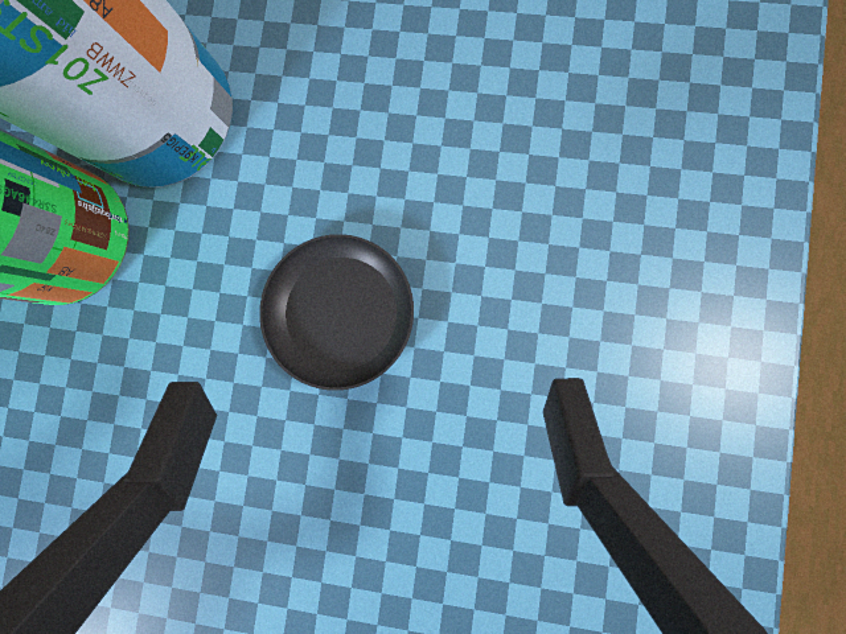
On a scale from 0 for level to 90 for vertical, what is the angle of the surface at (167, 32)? Approximately 90 deg
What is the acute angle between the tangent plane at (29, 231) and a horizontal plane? Approximately 90 deg
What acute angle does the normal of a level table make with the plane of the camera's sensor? Approximately 84 deg
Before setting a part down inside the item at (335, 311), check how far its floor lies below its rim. Approximately 0.3 inches
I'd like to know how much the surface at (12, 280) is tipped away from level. Approximately 90 deg
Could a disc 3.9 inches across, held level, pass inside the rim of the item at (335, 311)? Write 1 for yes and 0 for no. 0
